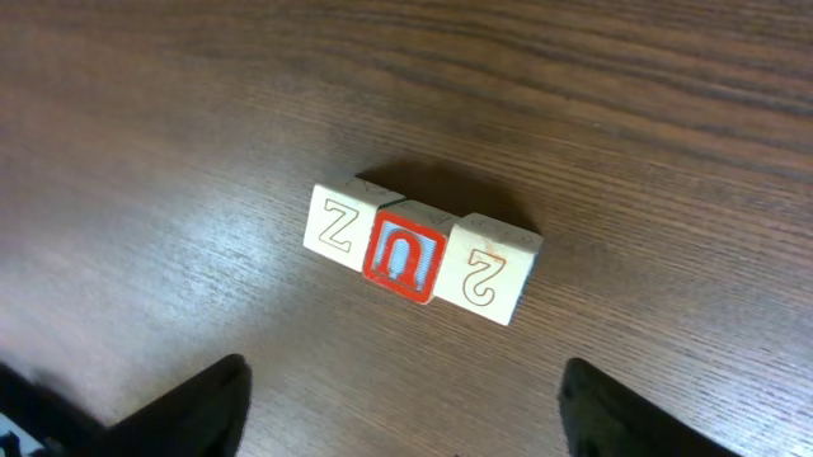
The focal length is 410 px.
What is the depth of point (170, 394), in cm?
7.2
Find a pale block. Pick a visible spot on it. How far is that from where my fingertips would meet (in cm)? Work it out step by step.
Where the fingertips would meet: at (401, 378), depth ≈ 9.5 cm
Pale block: at (492, 249), depth ≈ 14.5 cm
Forward = object depth - fingertip depth = 14.5 - 9.5 = 5.0 cm
Right of the fingertips ≈ 3.2 cm
Down from the fingertips ≈ -2.7 cm
Straight-line distance = √(forward² + right² + down²) = √(5.0² + 3.2² + (-2.7)²) = 6.5 cm
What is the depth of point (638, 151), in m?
0.148
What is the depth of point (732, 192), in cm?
13.9
